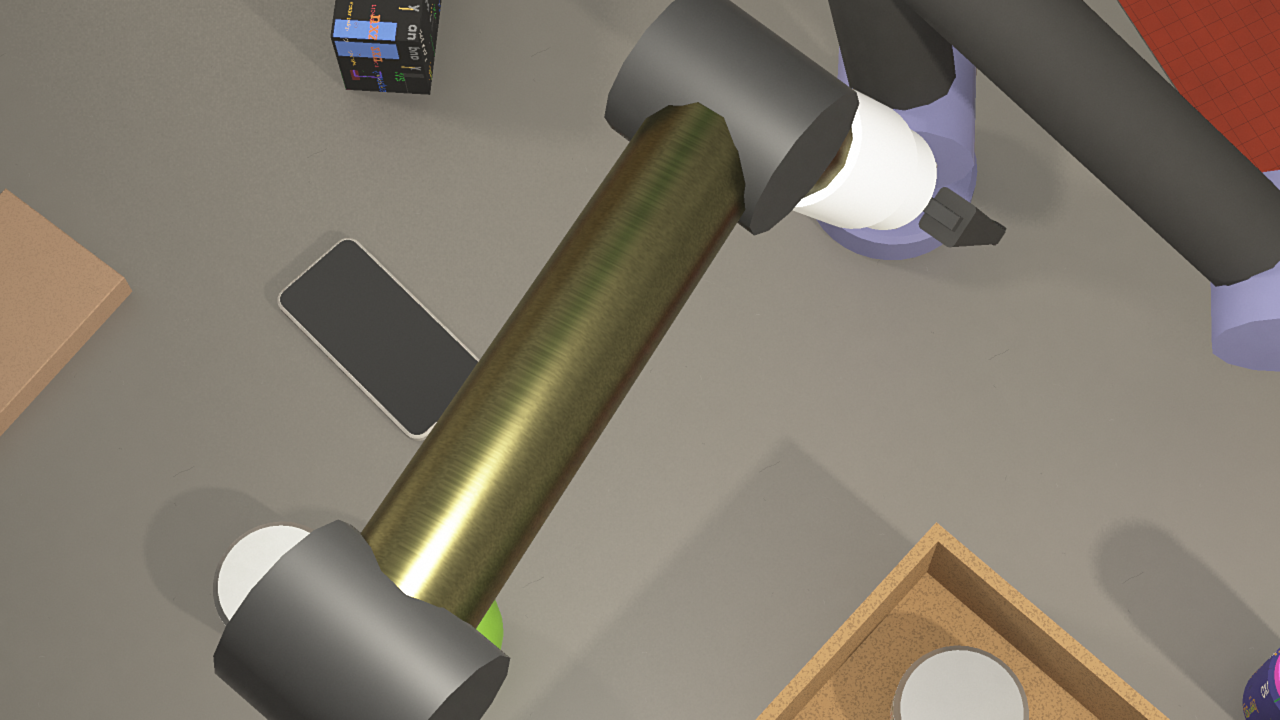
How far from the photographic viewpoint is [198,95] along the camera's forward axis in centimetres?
166.6

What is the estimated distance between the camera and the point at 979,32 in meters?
1.289

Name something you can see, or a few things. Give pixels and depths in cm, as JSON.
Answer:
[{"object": "phone", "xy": [379, 336], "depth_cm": 158.8}]

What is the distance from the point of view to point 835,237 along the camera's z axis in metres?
1.607

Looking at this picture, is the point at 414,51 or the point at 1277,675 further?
the point at 414,51

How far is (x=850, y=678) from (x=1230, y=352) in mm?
318

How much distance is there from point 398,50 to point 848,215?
1.801 ft

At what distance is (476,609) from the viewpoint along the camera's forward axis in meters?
0.914

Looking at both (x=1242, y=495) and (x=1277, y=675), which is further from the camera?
(x=1242, y=495)

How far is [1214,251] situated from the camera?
1.375 m

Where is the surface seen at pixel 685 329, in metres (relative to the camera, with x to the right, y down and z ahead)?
(0.031, -0.021, 1.595)

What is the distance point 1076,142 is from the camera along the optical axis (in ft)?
4.388

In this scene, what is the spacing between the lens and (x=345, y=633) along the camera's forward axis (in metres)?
0.874

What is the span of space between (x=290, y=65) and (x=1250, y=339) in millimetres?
704

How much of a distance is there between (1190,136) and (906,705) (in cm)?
39.5

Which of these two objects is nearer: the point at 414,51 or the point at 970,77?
the point at 970,77

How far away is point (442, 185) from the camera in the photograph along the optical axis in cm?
163.7

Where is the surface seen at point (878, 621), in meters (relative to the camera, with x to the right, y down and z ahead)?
(0.154, 0.168, 1.501)
